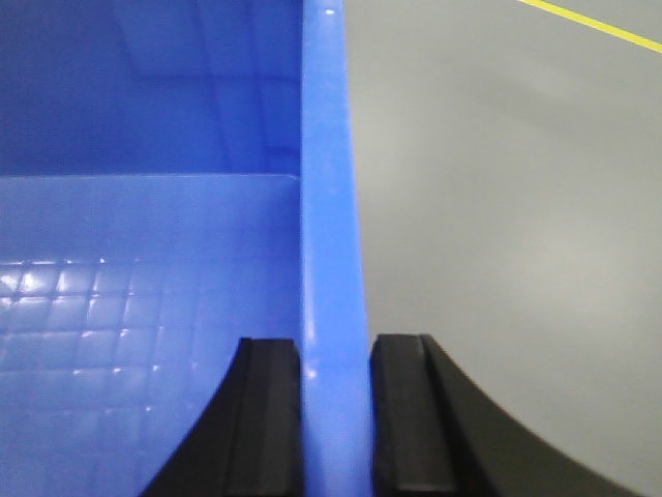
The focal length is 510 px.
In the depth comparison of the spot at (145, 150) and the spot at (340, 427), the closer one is the spot at (340, 427).
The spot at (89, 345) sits 27.5 cm from the camera.
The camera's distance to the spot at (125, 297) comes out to 29.6 cm.
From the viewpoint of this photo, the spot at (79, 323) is 28.6 cm away.
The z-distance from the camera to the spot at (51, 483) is 23.8 cm.
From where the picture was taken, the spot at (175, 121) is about 30.9 cm away.
